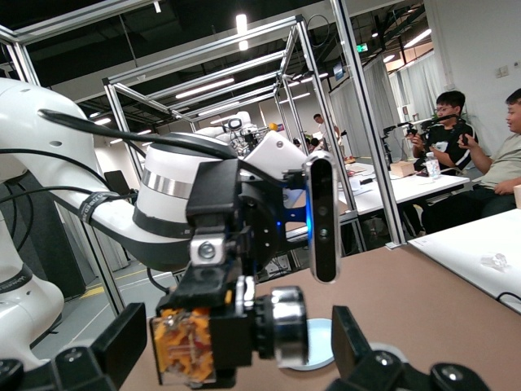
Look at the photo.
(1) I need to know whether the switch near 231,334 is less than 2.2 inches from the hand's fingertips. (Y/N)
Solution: Y
